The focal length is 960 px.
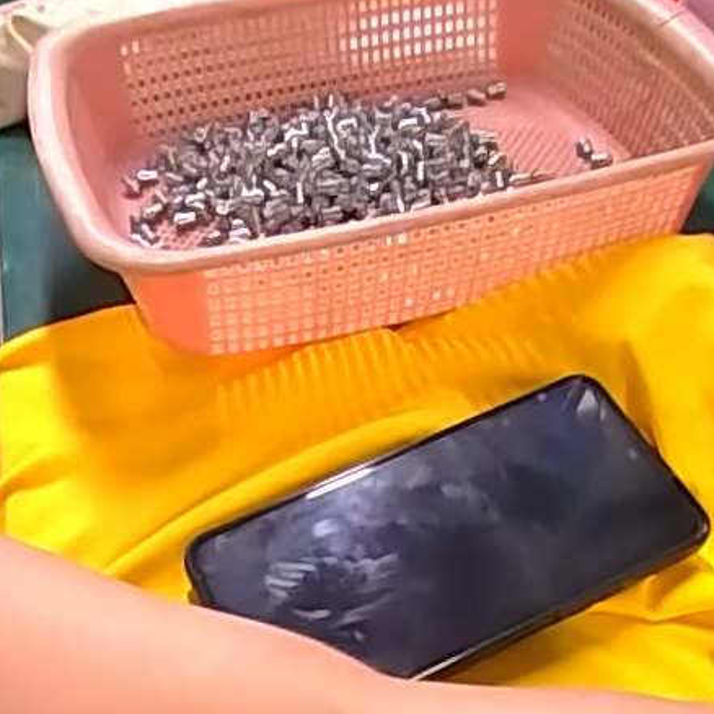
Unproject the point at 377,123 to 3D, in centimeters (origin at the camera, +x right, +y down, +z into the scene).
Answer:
(1.0, -11.4, 47.4)

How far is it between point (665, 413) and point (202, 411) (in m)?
0.17

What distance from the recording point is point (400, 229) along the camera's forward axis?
0.35m

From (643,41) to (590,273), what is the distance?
15.8 centimetres

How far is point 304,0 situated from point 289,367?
0.22 meters

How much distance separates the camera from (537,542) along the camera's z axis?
0.32 metres

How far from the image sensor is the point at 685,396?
343 millimetres

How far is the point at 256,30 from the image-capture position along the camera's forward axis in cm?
50.3

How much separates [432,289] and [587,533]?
0.12 meters

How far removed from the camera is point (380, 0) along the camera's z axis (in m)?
0.51

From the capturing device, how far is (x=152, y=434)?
368 millimetres

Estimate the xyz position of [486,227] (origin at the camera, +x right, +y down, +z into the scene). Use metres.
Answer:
(0.049, -0.049, 0.371)

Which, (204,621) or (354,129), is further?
(354,129)

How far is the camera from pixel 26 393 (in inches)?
15.22

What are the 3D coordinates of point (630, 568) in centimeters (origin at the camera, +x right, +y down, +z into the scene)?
(9.0, 7.0, 31.6)

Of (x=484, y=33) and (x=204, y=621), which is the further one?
(x=484, y=33)

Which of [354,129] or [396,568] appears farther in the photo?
[354,129]

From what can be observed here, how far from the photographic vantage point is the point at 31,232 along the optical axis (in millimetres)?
470

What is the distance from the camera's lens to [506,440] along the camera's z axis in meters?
0.34

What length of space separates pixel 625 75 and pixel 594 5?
0.137ft

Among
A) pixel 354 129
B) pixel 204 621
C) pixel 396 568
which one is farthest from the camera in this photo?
pixel 354 129

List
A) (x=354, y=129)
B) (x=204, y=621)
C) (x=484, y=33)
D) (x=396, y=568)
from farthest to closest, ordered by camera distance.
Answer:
(x=484, y=33) > (x=354, y=129) > (x=396, y=568) > (x=204, y=621)

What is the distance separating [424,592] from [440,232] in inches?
5.45
